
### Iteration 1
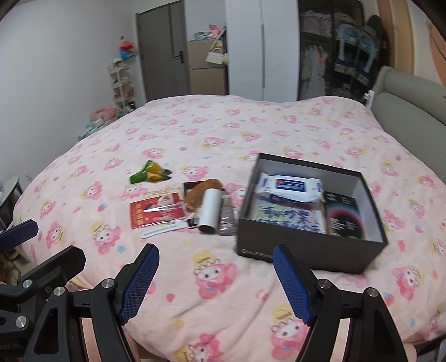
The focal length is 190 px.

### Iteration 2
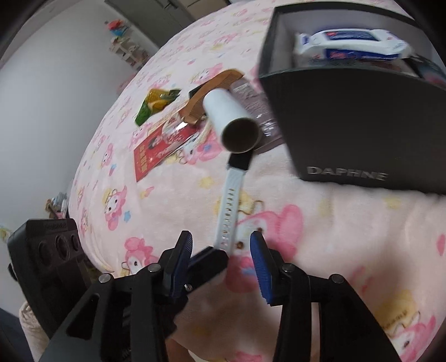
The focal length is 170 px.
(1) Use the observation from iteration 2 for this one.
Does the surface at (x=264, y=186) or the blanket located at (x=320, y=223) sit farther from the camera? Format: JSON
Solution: {"answer": "surface at (x=264, y=186)"}
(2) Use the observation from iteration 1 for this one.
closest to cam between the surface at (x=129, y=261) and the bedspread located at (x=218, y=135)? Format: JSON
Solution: {"answer": "surface at (x=129, y=261)"}

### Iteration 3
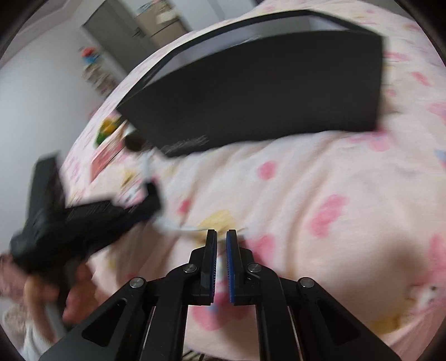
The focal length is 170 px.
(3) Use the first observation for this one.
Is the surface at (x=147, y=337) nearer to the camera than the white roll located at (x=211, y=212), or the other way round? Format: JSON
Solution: {"answer": "surface at (x=147, y=337)"}
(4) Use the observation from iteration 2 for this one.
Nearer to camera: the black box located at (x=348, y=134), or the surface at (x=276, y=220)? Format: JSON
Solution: {"answer": "black box located at (x=348, y=134)"}

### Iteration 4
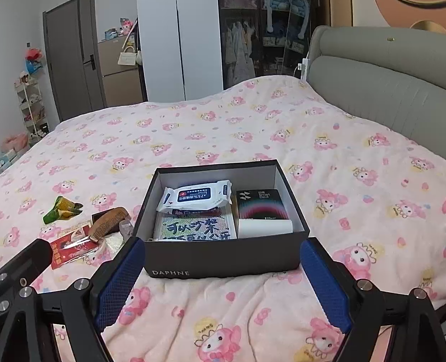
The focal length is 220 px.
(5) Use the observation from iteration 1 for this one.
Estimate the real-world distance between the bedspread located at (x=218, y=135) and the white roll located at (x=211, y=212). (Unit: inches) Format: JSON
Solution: {"answer_in": 18.3}
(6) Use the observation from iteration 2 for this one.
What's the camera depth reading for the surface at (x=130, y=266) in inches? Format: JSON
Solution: {"answer_in": 8.0}
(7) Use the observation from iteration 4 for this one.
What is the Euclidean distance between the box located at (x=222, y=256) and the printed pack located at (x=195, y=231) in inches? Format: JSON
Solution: {"answer_in": 4.2}
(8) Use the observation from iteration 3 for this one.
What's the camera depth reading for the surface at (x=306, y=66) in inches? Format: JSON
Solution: {"answer_in": 3.8}
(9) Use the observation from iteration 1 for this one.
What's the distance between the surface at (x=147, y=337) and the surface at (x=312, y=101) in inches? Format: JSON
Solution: {"answer_in": 54.6}
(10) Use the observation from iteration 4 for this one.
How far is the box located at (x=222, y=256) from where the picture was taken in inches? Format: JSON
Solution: {"answer_in": 13.9}
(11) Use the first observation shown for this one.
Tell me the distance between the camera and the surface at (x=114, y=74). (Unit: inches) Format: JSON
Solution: {"answer_in": 77.7}
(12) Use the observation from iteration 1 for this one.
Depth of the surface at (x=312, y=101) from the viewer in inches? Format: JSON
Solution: {"answer_in": 41.8}
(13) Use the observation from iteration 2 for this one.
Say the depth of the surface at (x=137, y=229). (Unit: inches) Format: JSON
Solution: {"answer_in": 8.8}
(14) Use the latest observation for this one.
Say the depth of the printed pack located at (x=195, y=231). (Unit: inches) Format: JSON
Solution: {"answer_in": 17.4}
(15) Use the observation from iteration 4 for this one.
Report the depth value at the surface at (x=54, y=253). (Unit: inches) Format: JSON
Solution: {"answer_in": 15.8}
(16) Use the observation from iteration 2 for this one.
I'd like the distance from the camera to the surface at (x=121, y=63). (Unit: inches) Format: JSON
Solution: {"answer_in": 63.7}
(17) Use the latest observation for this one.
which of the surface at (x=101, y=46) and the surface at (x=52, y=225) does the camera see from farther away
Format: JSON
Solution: {"answer": "surface at (x=101, y=46)"}
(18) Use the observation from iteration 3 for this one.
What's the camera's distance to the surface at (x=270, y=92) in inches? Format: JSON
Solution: {"answer_in": 5.0}
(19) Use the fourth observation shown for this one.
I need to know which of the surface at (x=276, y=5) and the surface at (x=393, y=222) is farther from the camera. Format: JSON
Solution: {"answer": "surface at (x=276, y=5)"}
